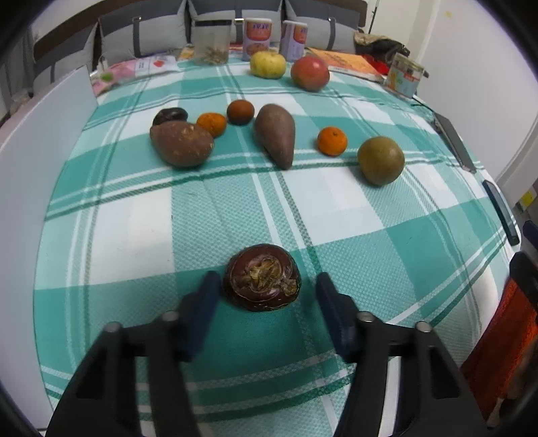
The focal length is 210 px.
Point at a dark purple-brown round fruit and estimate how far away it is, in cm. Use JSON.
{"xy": [262, 279], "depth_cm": 10.6}
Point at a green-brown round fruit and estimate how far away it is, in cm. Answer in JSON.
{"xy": [381, 160], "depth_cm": 16.2}
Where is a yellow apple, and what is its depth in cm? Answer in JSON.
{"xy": [268, 64], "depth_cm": 28.8}
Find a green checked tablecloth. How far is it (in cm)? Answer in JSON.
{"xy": [370, 235], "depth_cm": 15.5}
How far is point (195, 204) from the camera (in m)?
0.15
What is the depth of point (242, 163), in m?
0.18
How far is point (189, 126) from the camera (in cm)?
15.1
